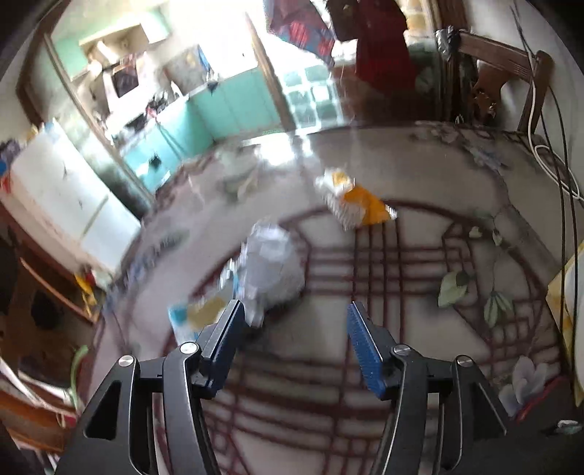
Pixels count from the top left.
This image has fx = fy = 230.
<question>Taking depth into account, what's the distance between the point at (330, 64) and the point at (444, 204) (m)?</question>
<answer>Around 0.728 meters.</answer>
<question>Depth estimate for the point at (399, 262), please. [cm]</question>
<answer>19.3 centimeters, roughly.</answer>
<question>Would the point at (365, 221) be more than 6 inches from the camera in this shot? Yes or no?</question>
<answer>Yes.</answer>
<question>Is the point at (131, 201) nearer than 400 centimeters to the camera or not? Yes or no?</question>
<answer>Yes.</answer>
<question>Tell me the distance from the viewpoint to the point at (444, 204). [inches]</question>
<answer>The point at (444, 204) sits about 8.3 inches away.</answer>
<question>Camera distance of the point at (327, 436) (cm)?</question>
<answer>12.5 centimeters.</answer>
